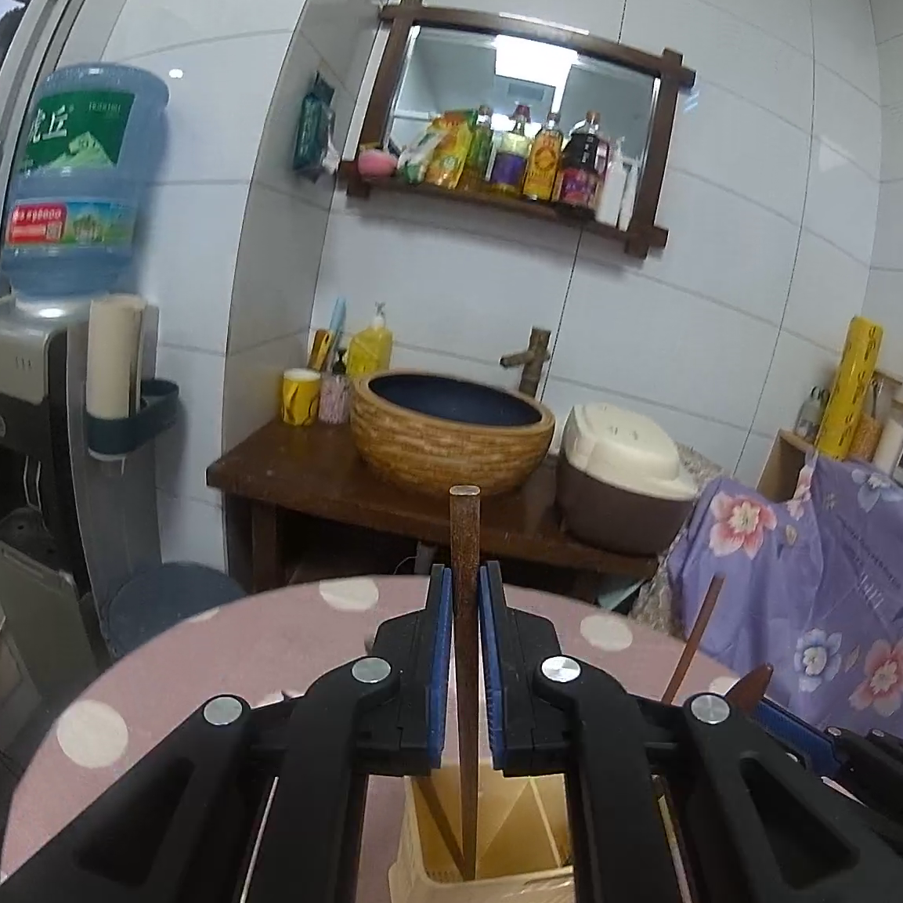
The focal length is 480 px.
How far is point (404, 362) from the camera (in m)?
1.143
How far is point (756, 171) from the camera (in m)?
0.914
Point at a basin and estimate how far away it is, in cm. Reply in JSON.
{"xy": [431, 433], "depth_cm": 74.3}
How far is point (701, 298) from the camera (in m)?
1.051
